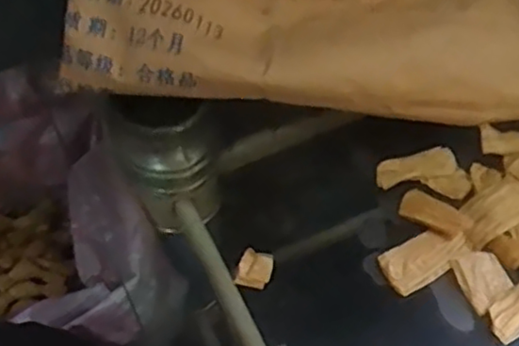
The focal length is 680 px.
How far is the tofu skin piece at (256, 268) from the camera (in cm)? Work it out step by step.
Opposite edges: (260, 252), (248, 288)
Actual span ≈ 2.3 cm
Apparent span = √((260 - 248)² + (288 - 252)²) = 38 px
Depth = focal length × actual span / apparent span = 680 × 2.3 / 38 = 41.2 cm
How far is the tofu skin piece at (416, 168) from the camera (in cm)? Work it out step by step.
Opposite edges: (375, 177), (455, 157)
Actual span ≈ 5.3 cm
Apparent span = √((455 - 375)² + (177 - 157)²) = 82 px
Depth = focal length × actual span / apparent span = 680 × 5.3 / 82 = 44.0 cm
